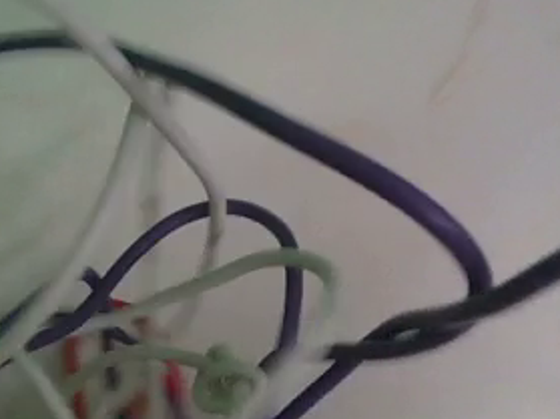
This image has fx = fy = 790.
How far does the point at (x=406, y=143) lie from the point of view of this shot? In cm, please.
15.8 cm
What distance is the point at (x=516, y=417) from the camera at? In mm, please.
149 mm
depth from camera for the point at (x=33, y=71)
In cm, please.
13.5 cm
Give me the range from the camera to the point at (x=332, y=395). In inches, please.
5.4 in
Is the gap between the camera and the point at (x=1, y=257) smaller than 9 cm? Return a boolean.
false
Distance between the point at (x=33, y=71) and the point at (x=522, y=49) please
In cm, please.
10.4 cm
